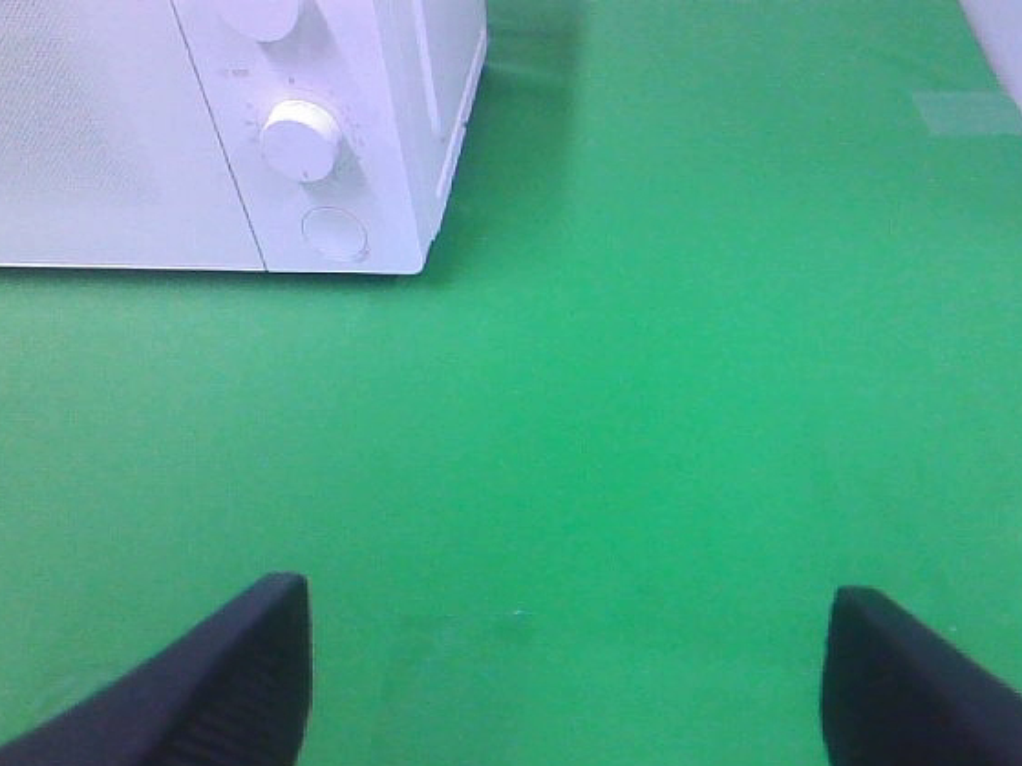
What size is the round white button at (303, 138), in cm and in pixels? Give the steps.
Real span ≈ 3.7 cm
Endpoints: (285, 174), (319, 107)
Apparent span = √((319 − 285)² + (174 − 107)²) = 75 px
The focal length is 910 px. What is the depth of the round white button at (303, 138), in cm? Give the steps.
Distance from the camera = focal length × real span / apparent span = 910 × 3.7 / 75 = 44.9 cm
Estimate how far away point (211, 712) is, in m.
0.08
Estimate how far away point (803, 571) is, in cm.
41.0
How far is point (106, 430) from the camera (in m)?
0.47
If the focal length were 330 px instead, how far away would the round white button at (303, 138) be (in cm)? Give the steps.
Distance from the camera = focal length × real span / apparent span = 330 × 3.7 / 75 = 16.3 cm
